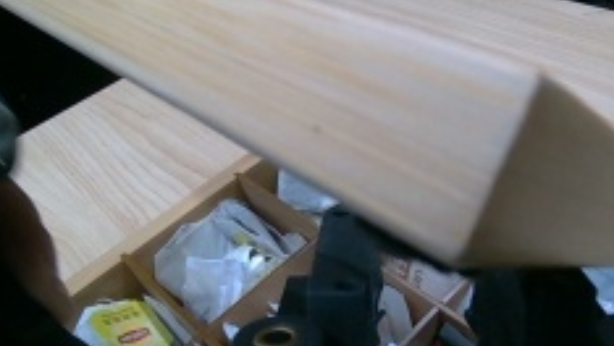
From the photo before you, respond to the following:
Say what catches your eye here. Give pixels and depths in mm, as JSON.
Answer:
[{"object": "lid", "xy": [350, 95], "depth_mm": 46}]

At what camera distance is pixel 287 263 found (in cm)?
25.3

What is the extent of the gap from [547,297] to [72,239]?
1.303 feet

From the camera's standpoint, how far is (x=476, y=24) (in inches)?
19.87

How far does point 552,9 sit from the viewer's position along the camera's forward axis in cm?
49.5

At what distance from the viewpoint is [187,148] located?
1.527 ft

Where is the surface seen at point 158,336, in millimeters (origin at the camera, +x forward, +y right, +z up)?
(262, -65, -74)

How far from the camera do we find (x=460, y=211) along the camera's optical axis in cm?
4.1

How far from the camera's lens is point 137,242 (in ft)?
0.939

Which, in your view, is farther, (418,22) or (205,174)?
(418,22)

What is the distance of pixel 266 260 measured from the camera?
26.3 centimetres

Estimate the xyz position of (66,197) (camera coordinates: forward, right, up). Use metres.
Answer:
(0.454, -0.178, -0.020)

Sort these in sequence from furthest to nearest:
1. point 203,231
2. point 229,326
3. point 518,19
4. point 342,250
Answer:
point 518,19 > point 203,231 > point 229,326 > point 342,250

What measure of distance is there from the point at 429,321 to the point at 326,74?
18.2 cm

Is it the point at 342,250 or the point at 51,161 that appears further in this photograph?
the point at 51,161

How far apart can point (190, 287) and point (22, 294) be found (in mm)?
140

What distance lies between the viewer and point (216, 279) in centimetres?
26.6
